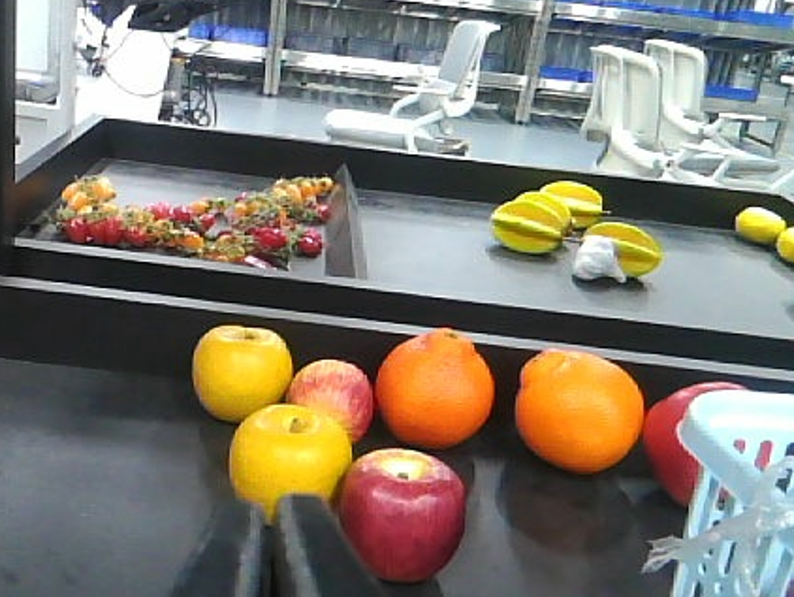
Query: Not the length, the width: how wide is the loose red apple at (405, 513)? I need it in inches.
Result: 3.1 inches
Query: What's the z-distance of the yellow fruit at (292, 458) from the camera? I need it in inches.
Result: 23.7 inches
